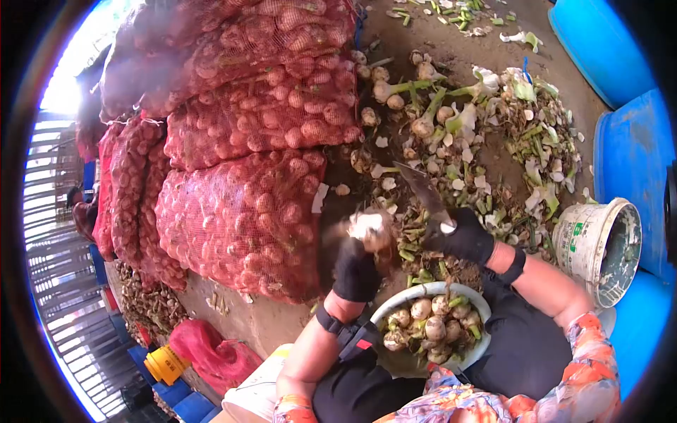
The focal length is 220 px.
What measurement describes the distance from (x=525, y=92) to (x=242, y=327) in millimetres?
1214

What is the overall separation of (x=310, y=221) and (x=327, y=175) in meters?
0.143

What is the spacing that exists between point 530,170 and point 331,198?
21.26 inches

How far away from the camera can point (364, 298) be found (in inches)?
11.29

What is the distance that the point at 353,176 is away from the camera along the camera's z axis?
1.797 ft

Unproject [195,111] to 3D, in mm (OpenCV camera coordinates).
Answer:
(-446, -293, 437)

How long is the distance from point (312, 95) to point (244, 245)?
367mm

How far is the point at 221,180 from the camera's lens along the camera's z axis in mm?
472

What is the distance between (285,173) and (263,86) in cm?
23.1

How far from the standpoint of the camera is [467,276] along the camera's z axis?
0.505 metres

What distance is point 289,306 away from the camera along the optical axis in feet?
2.075

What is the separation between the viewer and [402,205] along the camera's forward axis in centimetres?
51.7

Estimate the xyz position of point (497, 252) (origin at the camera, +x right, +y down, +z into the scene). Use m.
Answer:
(0.211, 0.056, 0.261)

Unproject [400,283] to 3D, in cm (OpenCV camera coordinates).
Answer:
(12.8, 18.4, 55.0)

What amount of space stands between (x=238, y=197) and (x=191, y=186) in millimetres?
219

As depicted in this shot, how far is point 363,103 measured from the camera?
51.2 cm

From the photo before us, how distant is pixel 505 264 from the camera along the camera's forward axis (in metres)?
0.253

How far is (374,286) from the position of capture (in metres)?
0.291
